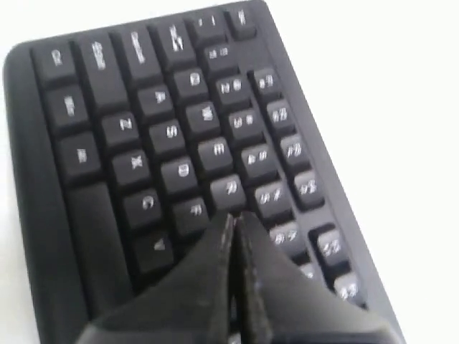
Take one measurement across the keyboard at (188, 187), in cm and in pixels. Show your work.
Real size: about 14.4 cm
Opposite edges: (20, 216), (331, 164)
Apparent size = sqrt((331 - 20)^2 + (216 - 164)^2) = 315 px
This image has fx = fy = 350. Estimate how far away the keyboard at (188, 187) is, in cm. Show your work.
Distance from the camera = focal length * real size / apparent size = 350 * 14.4 / 315 = 16.0 cm
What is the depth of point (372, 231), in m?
0.20
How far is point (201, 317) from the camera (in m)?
0.06
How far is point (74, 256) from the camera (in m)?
0.15
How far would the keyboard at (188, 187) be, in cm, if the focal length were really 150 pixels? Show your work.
Distance from the camera = focal length * real size / apparent size = 150 * 14.4 / 315 = 6.9 cm
